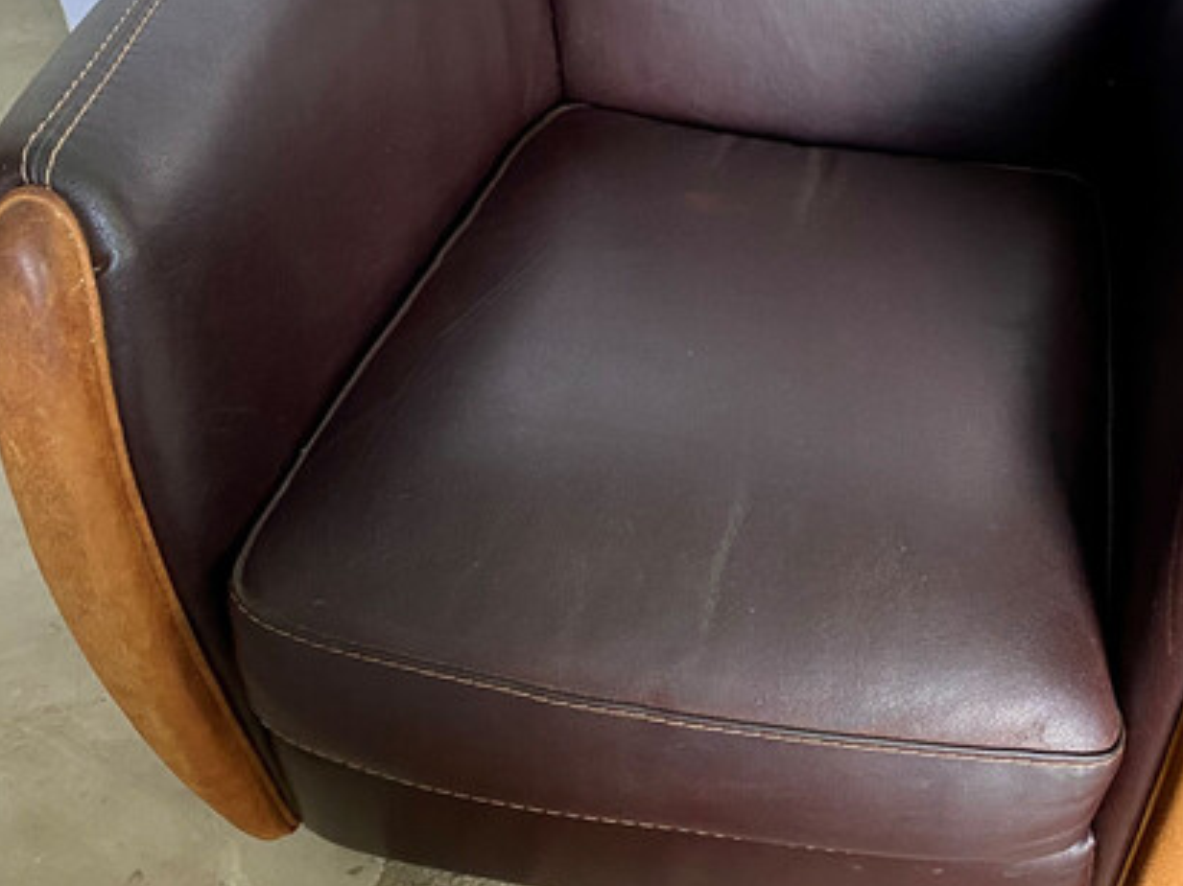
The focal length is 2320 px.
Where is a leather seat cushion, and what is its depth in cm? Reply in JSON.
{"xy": [718, 504], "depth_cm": 135.9}
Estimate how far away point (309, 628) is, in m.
1.339
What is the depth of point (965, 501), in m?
1.373
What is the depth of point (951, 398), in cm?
144.5
